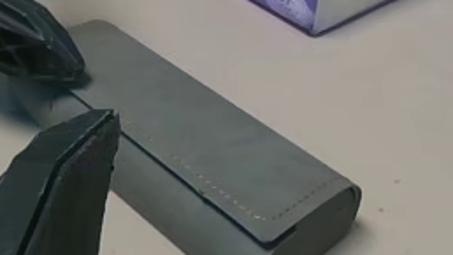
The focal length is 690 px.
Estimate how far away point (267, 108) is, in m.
0.322
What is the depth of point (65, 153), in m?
0.104
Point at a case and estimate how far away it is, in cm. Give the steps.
Position in the image: (211, 167)
Endpoints: (133, 210), (226, 99)
Size in pixels = √((226 − 133)² + (210 − 99)²) = 145 px
Physical size ≈ 5.7 cm
Depth = focal length × physical size ÷ size in pixels = 690 × 5.7 ÷ 145 = 27.1 cm
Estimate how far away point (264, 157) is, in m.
0.252
